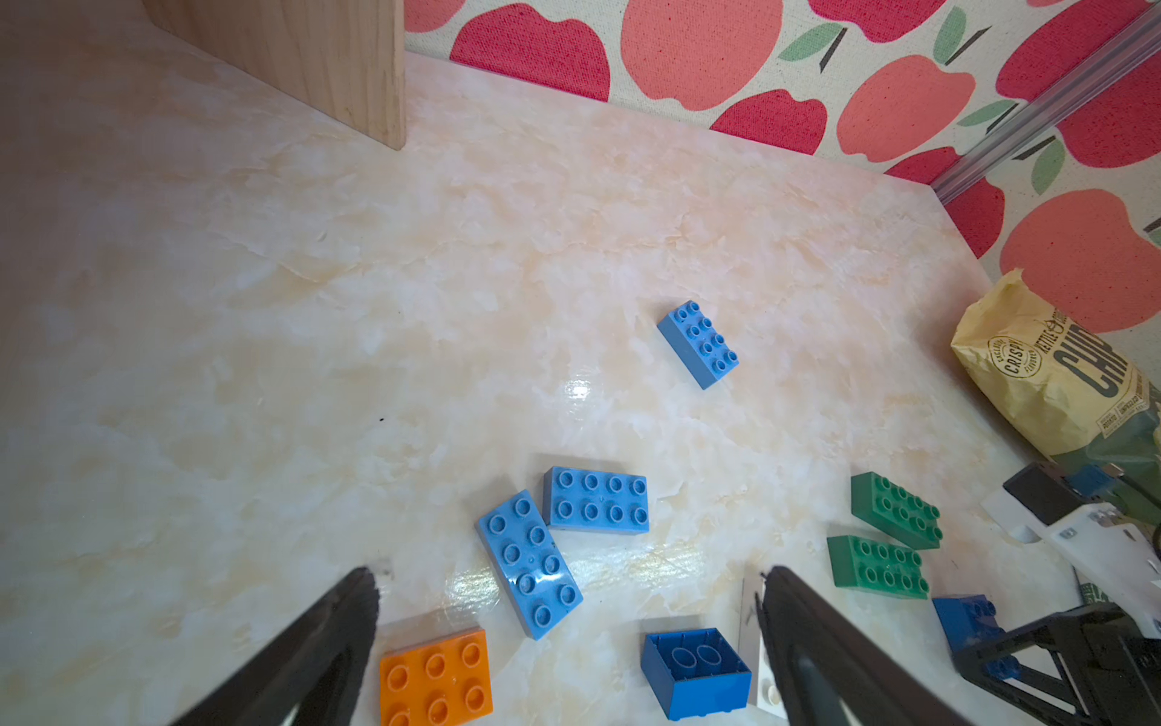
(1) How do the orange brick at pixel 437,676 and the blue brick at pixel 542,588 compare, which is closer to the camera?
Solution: The orange brick.
